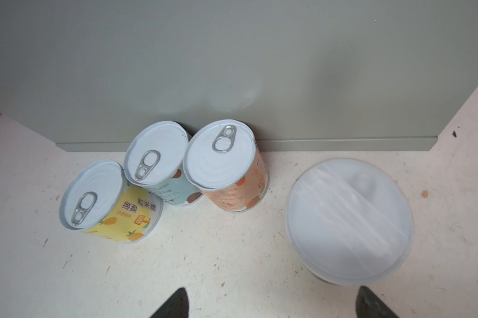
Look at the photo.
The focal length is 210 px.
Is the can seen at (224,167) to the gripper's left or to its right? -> Left, no doubt.
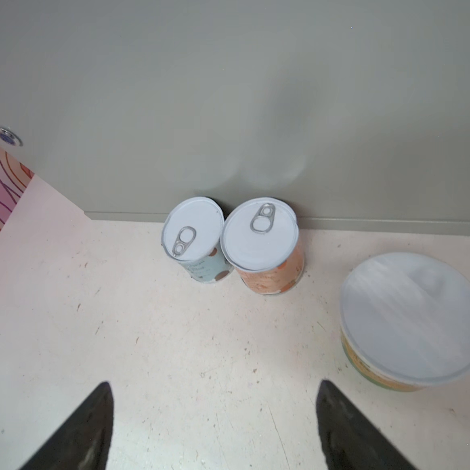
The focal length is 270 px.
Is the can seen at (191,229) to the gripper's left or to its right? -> Left, no doubt.
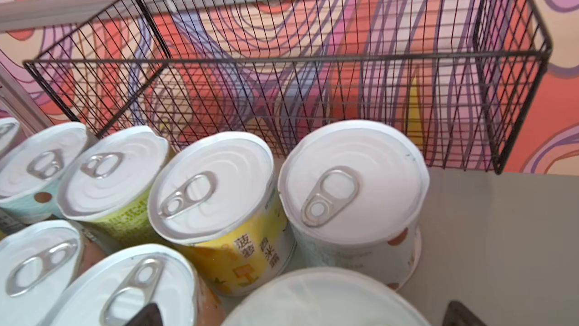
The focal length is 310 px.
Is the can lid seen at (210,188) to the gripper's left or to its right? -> Left, no doubt.
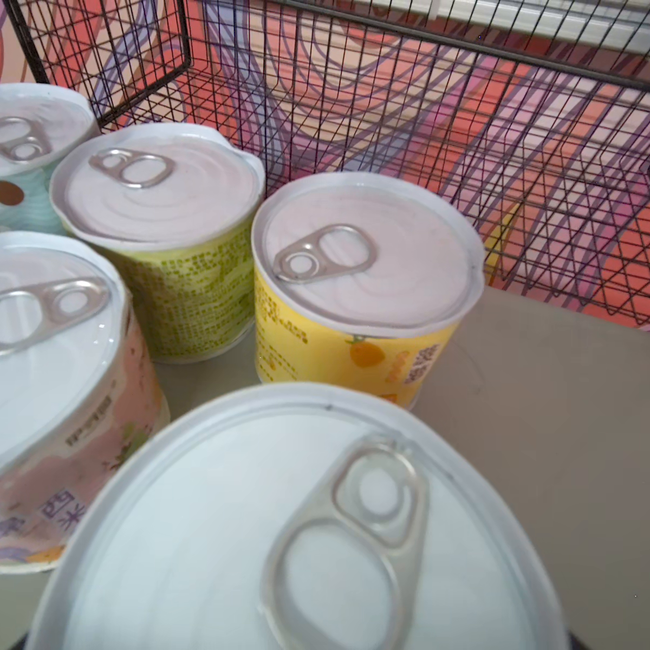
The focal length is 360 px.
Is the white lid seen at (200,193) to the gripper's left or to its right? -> Left, no doubt.
